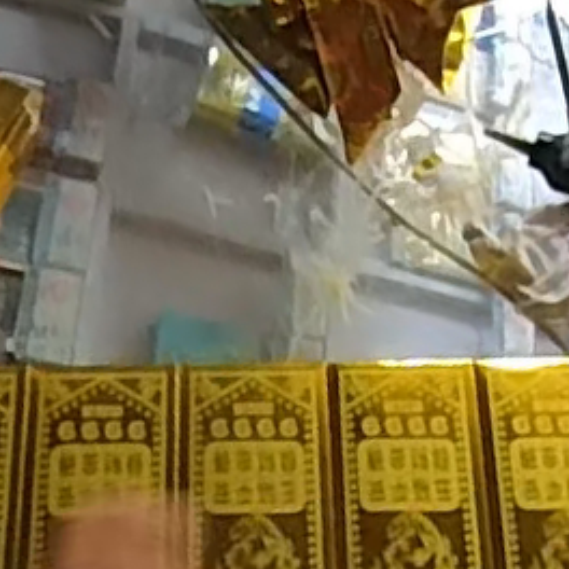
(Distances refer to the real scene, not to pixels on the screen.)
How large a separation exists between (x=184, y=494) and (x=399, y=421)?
9.8 centimetres

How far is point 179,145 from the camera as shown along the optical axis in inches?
29.00

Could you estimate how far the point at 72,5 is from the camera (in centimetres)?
74.2

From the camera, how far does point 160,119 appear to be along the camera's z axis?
0.74 meters

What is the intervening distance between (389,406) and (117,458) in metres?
0.12

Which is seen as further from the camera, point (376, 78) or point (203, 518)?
point (376, 78)

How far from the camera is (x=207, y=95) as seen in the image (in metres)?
0.75

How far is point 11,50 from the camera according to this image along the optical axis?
28.06 inches

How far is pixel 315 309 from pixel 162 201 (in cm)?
11.7

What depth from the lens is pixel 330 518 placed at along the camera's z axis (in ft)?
1.64

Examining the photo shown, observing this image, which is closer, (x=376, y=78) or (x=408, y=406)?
(x=408, y=406)

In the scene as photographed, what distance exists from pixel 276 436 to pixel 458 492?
80 millimetres

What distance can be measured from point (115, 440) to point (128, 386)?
25 millimetres

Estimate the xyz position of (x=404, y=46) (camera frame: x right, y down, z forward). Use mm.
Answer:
(64, -126, 648)

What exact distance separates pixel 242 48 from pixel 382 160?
0.343 ft

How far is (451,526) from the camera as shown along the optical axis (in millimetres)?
499

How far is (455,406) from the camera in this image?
525 millimetres

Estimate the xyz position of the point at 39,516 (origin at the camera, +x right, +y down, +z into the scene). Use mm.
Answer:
(-101, 96, 496)

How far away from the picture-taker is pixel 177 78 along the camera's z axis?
2.468ft

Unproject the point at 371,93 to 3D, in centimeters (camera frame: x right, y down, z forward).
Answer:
(4.5, -9.7, 62.1)

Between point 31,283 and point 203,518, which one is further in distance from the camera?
point 31,283
